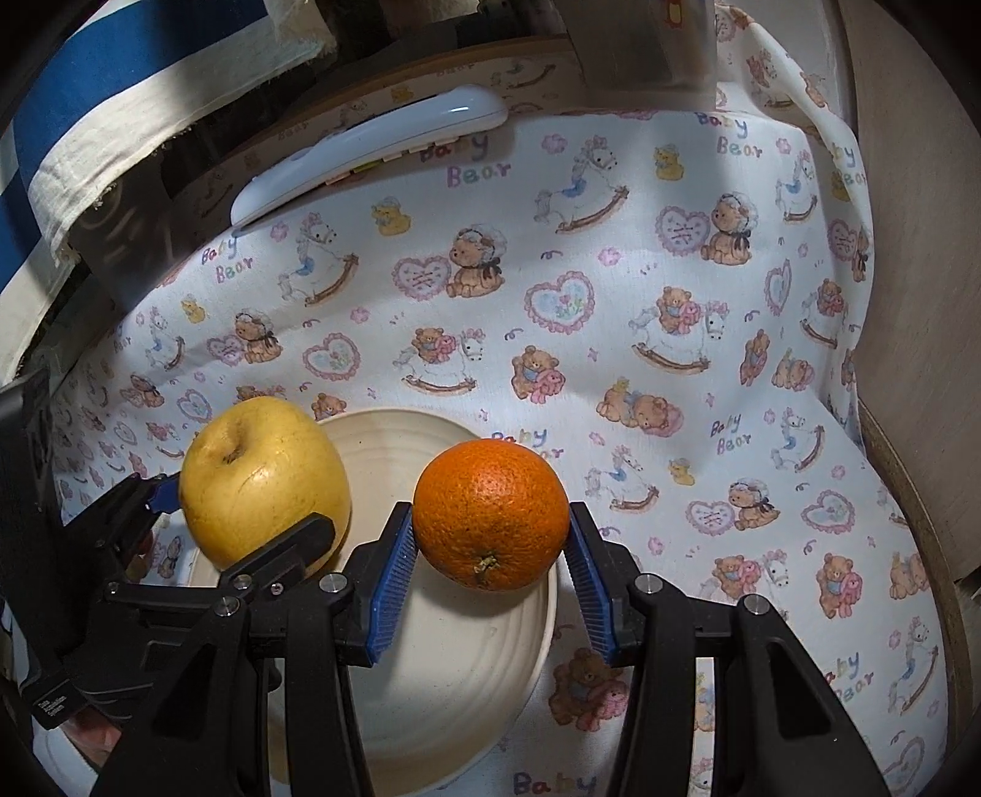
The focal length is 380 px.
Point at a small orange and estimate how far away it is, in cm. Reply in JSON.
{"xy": [488, 504], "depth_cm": 9.9}
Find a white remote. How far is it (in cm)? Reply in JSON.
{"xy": [468, 109], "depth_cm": 10.6}
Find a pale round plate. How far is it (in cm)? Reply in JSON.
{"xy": [458, 674], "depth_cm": 11.9}
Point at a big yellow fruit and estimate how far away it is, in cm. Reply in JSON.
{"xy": [260, 466], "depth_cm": 12.7}
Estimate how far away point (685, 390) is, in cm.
18.1
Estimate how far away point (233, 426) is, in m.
0.142
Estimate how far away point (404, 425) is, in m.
0.195
